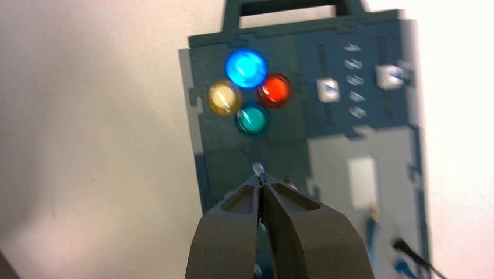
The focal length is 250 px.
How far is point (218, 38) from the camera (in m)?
0.227
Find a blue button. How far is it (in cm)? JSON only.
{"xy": [246, 64], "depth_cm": 22.1}
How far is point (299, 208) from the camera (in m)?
0.091
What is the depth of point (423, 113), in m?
0.316
